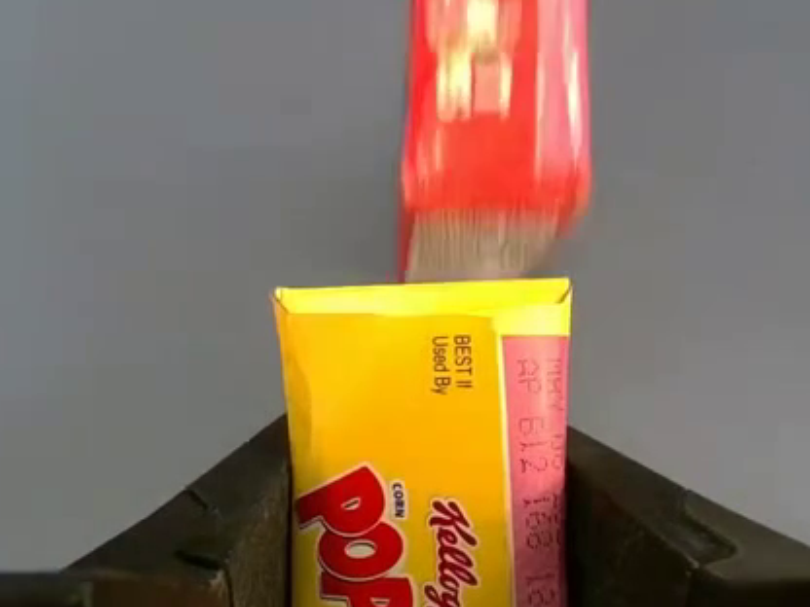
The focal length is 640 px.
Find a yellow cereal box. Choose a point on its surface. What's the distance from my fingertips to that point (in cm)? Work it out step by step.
Where the fingertips would meet: pixel (427, 449), depth ≈ 10.9 cm
Yellow cereal box: pixel (423, 362), depth ≈ 7.8 cm
Ahead = object depth − fingertip depth = 7.8 − 10.9 = -3.1 cm
Right of the fingertips ≈ -0.3 cm
Down from the fingertips ≈ -1.6 cm
Total distance = √(ahead² + right² + down²) = √((-3.1)² + (-0.3)² + (-1.6)²) = 3.5 cm
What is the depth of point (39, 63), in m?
0.294
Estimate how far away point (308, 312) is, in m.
0.082
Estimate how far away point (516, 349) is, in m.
0.077
